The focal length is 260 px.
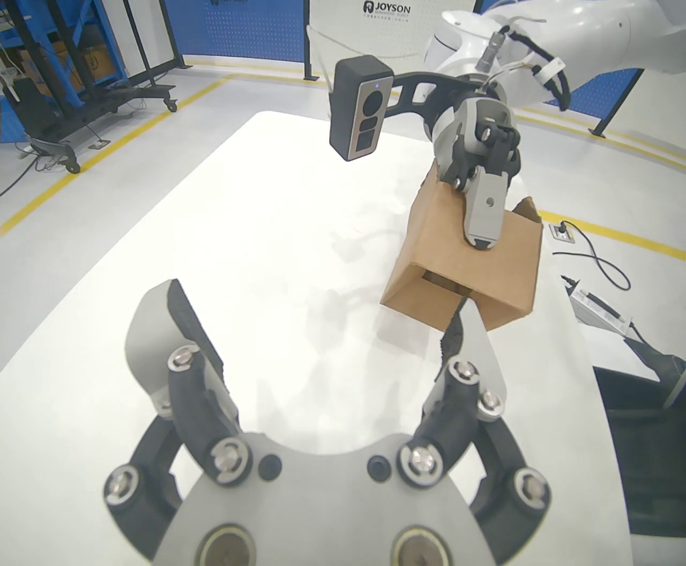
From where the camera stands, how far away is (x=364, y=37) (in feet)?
7.316

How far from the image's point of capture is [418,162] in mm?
502

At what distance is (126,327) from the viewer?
0.256 metres

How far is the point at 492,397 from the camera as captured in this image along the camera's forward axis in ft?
0.261

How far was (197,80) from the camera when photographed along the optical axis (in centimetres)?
250.7

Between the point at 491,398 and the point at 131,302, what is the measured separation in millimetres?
331

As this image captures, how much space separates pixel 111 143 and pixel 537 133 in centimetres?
345.5

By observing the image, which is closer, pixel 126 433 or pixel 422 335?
pixel 126 433

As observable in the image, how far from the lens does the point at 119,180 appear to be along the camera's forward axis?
142.9cm

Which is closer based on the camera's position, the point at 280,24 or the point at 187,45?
the point at 280,24

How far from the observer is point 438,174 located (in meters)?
0.202

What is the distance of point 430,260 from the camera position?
0.162 meters

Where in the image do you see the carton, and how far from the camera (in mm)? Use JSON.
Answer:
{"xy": [465, 269], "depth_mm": 160}

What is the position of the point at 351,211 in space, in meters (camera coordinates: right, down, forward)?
(0.036, -0.117, 0.396)

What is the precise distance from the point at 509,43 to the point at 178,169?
176.6 centimetres

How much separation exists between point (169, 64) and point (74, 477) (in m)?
3.872

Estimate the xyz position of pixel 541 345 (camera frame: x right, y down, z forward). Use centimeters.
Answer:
(24.5, 6.7, 28.4)

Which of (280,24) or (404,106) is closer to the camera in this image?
(404,106)
